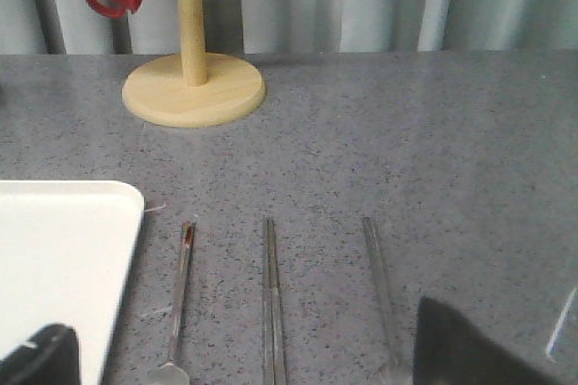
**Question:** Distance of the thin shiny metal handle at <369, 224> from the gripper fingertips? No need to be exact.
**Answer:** Roughly 0.32 metres.

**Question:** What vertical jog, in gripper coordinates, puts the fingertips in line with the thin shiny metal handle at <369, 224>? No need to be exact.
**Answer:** Down by 0.09 metres.

